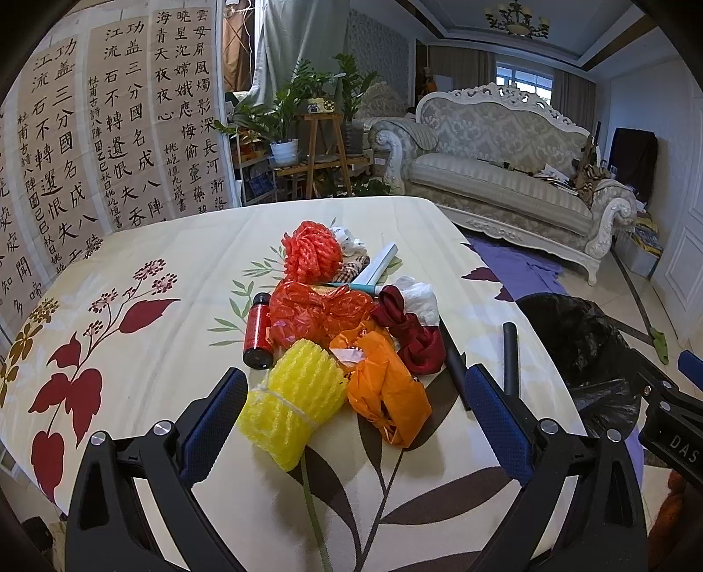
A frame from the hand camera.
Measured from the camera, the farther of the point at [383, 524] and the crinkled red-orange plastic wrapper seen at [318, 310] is the crinkled red-orange plastic wrapper seen at [318, 310].
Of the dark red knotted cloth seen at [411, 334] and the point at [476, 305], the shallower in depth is the dark red knotted cloth seen at [411, 334].
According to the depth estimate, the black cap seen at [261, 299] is 0.226 m from the camera.
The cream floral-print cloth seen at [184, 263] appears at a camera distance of 0.312 m.
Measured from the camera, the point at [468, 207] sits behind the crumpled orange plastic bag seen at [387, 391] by 1.421 m.
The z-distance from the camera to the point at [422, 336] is 0.185 m.
